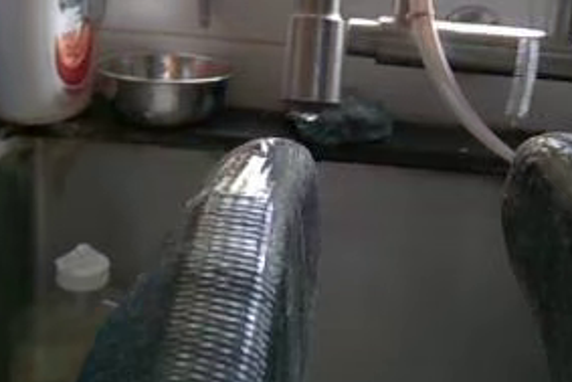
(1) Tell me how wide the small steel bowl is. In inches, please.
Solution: 3.2
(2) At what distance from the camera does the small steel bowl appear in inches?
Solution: 19.4
